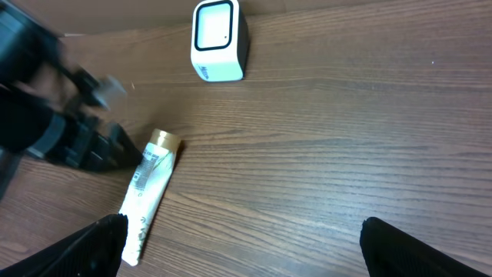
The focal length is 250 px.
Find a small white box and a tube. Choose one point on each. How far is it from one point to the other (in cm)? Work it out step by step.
Small white box: at (219, 34), depth ≈ 42.2 cm
Tube: at (154, 169), depth ≈ 40.8 cm
Gap in the image plane ≈ 25.0 cm
Depth gap = 42.2 − 40.8 = 1.4 cm
Distance = √(gap in the image plane² + depth gap²) = √(25.0² + 1.4²) = 25.0 cm
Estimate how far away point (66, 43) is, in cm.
74.0
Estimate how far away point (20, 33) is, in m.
0.24
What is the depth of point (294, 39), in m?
0.45
